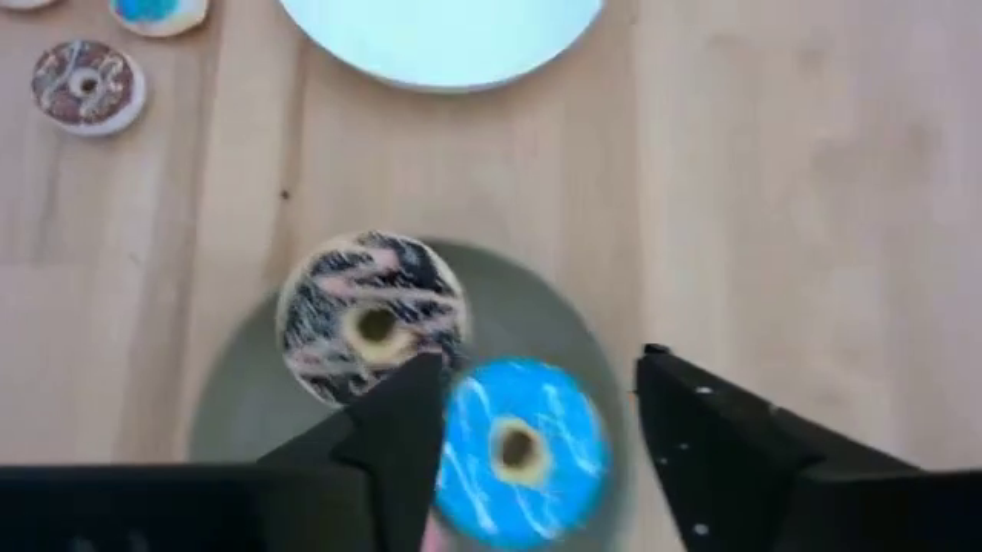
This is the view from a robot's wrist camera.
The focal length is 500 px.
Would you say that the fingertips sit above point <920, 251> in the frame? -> no
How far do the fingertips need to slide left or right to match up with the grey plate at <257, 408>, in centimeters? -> 12.2 cm left
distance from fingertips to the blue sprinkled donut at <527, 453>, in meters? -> 0.125 m
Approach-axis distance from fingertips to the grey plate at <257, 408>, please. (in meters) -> 0.100 m
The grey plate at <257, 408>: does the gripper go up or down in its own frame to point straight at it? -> down
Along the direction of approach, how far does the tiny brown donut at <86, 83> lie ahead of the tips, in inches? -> 6.4 in
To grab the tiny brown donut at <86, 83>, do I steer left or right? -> left
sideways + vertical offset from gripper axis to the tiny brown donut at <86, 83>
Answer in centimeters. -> 21.1 cm left, then 6.1 cm up
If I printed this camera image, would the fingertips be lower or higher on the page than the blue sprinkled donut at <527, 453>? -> higher
